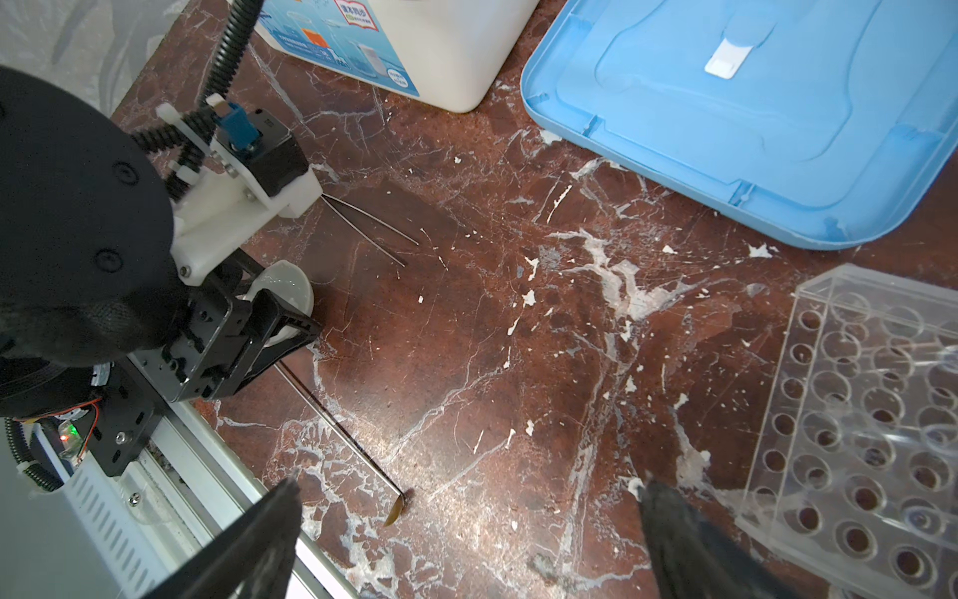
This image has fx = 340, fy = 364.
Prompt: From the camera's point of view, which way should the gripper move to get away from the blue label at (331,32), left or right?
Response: right

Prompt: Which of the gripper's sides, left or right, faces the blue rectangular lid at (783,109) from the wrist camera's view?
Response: right

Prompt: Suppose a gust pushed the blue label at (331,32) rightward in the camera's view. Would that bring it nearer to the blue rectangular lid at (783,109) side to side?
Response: yes

